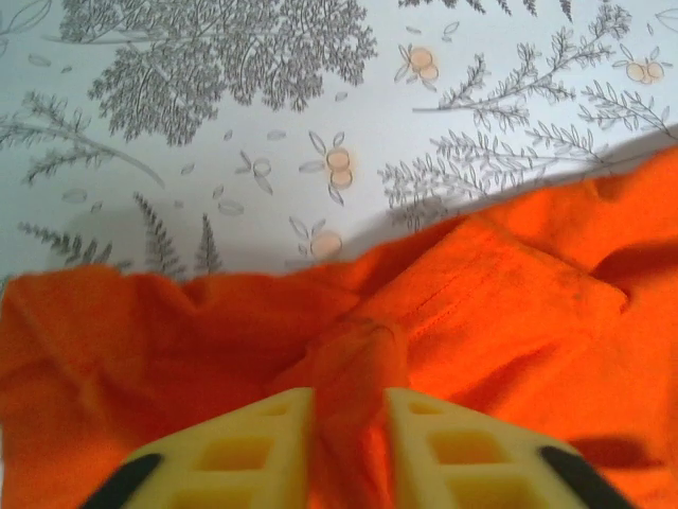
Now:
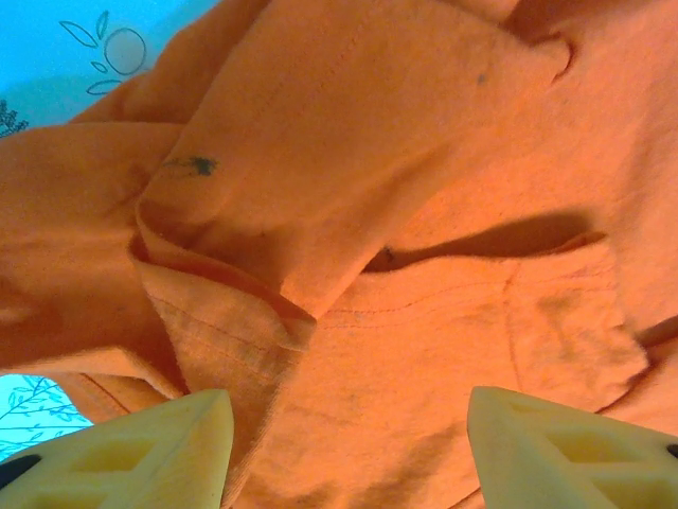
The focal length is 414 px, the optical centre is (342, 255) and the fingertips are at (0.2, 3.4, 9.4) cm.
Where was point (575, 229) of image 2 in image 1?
[636, 454]
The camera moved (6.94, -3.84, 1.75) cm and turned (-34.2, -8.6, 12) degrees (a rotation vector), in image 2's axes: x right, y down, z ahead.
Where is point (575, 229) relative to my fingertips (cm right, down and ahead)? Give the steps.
Same point in image 1: (636, 454)
Lens distortion: small
With the camera's turn undone = (636, 454) rotated by (34.2, 8.6, -12) degrees = (732, 126)
Disparity in x = 732 - 575 = 157 px
Pixels from centre = 732 - 342 = 390 px
Depth = (focal length · move right - pixels from centre · move ahead) / disparity = (414 · 6.94 - 390 · 1.75) / 157 = (2873.16 - 682.5) / 157 = 2190.66 / 157 = 14.0 cm
Right of the camera = (x - centre x) · depth / focal length = (575 - 342) · 14.0 / 414 = 7.9 cm
Down from the camera = (y - centre y) · depth / focal length = (229 - 255) · 14.0 / 414 = -0.9 cm
Offset = (right, down, depth) - fingertips = (7.9, -0.9, 14.0) - (0.2, 3.4, 9.4) = (7.7, -4.3, 4.6) cm
Between the fingers? no
